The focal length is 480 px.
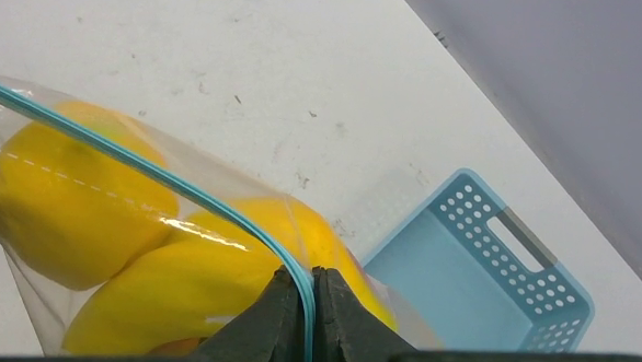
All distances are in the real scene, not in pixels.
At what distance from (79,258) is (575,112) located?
69.2 centimetres

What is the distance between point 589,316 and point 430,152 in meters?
0.269

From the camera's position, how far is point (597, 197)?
703mm

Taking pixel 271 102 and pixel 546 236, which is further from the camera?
pixel 546 236

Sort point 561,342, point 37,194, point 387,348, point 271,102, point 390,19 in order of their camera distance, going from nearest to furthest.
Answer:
point 387,348 < point 37,194 < point 561,342 < point 271,102 < point 390,19

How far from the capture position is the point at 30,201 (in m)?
0.152

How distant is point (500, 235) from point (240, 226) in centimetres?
47.7

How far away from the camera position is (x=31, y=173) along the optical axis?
153mm

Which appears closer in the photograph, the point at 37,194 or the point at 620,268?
the point at 37,194

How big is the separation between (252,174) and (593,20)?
47.0 cm

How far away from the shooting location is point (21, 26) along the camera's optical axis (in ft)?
1.676

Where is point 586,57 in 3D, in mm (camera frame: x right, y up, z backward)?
(350, 162, -636)

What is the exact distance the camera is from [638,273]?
68.1 centimetres

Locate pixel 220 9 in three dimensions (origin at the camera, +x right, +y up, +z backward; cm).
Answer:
(-12.8, 21.9, -62.3)

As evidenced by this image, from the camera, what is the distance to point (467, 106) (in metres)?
0.701

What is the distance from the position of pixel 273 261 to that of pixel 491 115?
0.632m

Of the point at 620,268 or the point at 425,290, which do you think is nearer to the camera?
the point at 425,290

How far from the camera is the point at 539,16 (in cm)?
66.1

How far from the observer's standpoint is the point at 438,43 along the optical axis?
0.747 meters

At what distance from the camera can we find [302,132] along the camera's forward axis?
0.575m

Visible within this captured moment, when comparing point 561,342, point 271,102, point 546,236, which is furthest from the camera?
point 546,236

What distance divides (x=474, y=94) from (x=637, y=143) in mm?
224

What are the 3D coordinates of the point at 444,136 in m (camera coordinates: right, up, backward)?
(0.168, 0.060, -0.656)
